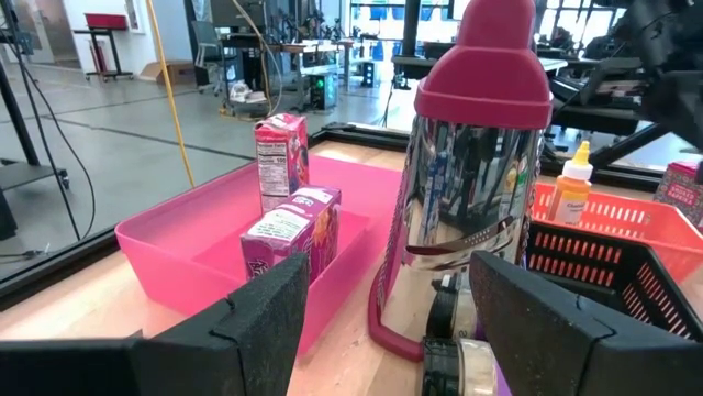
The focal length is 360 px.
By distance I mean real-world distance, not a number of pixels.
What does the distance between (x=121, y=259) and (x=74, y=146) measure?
3.48m

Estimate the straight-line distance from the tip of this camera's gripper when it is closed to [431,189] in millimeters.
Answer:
127

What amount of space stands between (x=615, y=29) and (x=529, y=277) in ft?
1.63

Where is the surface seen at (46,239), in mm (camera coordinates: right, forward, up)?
(-1588, 1818, -192)

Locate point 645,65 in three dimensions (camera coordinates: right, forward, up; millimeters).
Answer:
(303, 366, 142)

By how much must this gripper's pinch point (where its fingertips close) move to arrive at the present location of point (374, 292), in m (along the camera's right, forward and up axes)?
(0.008, 0.214, -0.063)

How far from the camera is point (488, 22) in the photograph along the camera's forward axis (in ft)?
0.60

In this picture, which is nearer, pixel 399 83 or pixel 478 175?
pixel 478 175

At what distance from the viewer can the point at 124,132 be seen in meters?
3.43

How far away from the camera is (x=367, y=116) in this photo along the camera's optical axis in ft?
13.28

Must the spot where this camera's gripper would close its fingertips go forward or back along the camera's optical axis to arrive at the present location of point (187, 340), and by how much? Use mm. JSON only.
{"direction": "back", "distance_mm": 52}

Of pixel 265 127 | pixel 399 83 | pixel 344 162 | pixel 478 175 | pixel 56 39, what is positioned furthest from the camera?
pixel 56 39

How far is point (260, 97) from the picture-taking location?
433.7cm

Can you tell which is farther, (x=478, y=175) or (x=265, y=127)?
(x=265, y=127)

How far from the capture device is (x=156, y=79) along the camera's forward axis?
17.884 feet

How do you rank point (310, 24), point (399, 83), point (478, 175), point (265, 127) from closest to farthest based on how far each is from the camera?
point (478, 175) < point (265, 127) < point (399, 83) < point (310, 24)

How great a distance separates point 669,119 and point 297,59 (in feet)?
14.77

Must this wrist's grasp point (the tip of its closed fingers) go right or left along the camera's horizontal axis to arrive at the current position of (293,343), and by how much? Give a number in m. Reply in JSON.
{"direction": "left", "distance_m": 0.025}

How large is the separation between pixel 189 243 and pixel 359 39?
4661mm

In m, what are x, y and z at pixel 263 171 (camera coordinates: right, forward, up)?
(-0.101, 0.395, 0.034)

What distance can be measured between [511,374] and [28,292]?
400 mm

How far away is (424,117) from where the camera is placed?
21.5cm

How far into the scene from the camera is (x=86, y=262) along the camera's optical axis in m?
0.36

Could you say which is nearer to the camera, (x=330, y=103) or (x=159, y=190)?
(x=159, y=190)

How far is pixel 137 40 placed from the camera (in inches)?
201.04

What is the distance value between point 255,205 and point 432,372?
30.7cm

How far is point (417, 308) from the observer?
0.857 ft
